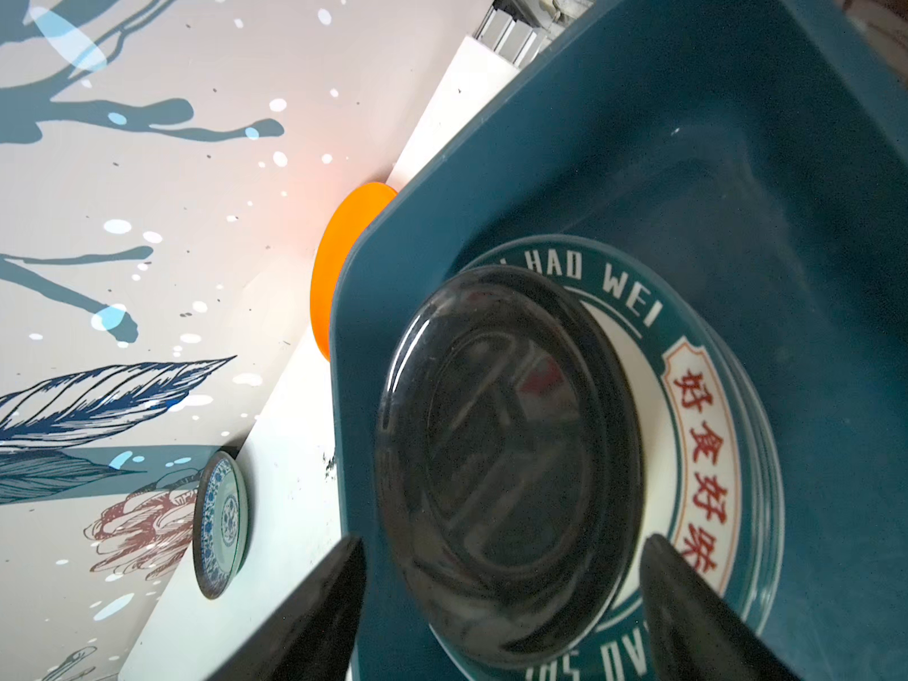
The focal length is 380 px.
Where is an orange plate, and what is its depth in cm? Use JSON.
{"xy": [371, 197], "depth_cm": 32.7}
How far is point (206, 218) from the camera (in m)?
0.318
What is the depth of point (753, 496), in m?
0.114
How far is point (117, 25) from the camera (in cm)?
22.6
